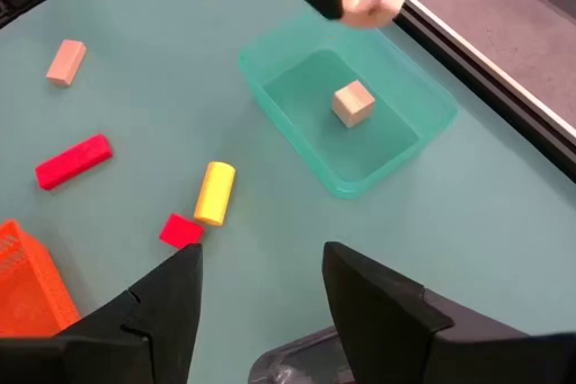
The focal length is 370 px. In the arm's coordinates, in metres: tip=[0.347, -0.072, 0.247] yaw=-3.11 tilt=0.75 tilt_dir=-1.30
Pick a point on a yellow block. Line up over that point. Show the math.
Yellow block: at (210, 212)
Spot straight below the gripper: (309, 318)
Offset right in the image ≈ -0.088 m
Offset up in the image ≈ 0.100 m
Image right, in the arm's axes = (cos(yaw), sin(yaw)) = (cos(-3.11), sin(-3.11)) = (-1.000, -0.032)
Image up, in the arm's axes = (-sin(yaw), cos(yaw)) = (0.032, -1.000)
Move = offset right · image right + offset up · image up = -0.088 · (-1.000, -0.032) + 0.100 · (0.032, -1.000) = (0.091, -0.097) m
New position = tip + move = (0.347, -0.072) + (0.091, -0.097) = (0.438, -0.169) m
Distance to move = √(0.091² + (-0.097)²) = 0.133 m
Lined up before moving (within 0.02 m)? 0.133 ≥ 0.02, so no
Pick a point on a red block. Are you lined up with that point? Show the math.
Red block: at (87, 153)
Spot straight below the gripper: (309, 318)
Offset right in the image ≈ -0.240 m
Offset up in the image ≈ 0.185 m
Image right, in the arm's axes = (cos(yaw), sin(yaw)) = (cos(-3.11), sin(-3.11)) = (-1.000, -0.032)
Image up, in the arm's axes = (-sin(yaw), cos(yaw)) = (0.032, -1.000)
Move = offset right · image right + offset up · image up = -0.240 · (-1.000, -0.032) + 0.185 · (0.032, -1.000) = (0.246, -0.177) m
New position = tip + move = (0.347, -0.072) + (0.246, -0.177) = (0.593, -0.249) m
Distance to move = √(0.246² + (-0.177)²) = 0.303 m
Lined up (within 0.02 m)? 0.303 ≥ 0.02, so no
